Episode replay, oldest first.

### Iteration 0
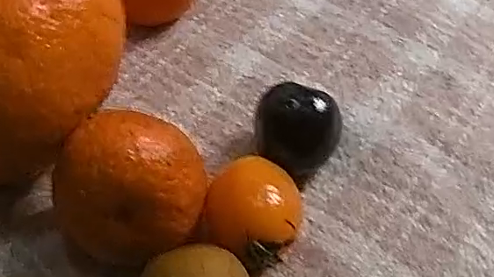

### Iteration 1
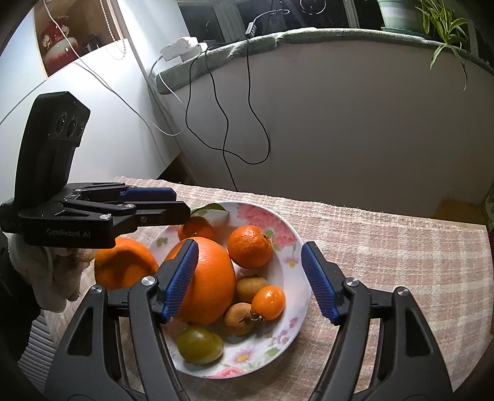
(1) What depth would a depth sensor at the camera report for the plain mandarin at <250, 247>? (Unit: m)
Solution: 0.148
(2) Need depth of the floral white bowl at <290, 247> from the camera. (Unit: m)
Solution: 0.155
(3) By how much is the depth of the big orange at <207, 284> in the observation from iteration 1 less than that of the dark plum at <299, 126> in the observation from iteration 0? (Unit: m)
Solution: 0.022
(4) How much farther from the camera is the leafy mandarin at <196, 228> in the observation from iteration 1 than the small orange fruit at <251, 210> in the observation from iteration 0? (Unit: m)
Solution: 0.050
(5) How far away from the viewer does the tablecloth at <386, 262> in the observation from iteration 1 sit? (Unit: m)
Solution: 0.139
